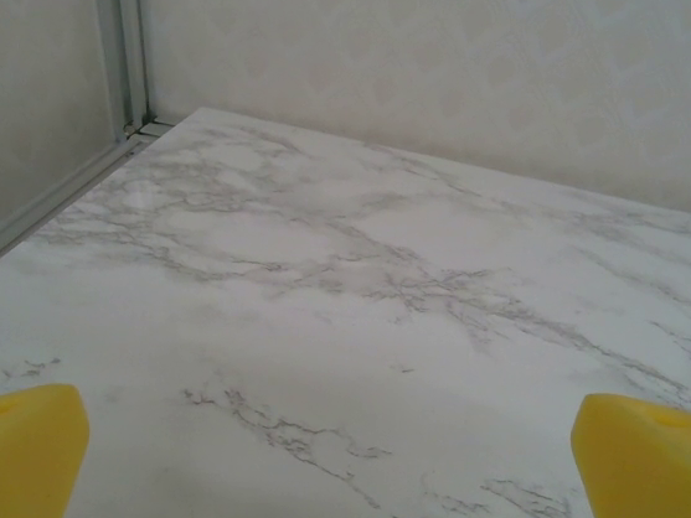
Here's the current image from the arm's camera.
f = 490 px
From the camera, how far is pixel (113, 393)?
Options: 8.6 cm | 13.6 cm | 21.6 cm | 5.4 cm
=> 21.6 cm
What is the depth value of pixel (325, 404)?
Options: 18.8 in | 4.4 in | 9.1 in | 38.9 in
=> 9.1 in
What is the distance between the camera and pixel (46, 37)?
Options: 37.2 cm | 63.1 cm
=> 37.2 cm
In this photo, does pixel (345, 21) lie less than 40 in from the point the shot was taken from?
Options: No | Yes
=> Yes
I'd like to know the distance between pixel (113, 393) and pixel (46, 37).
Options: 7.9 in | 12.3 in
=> 12.3 in
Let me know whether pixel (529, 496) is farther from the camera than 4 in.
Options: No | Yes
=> Yes
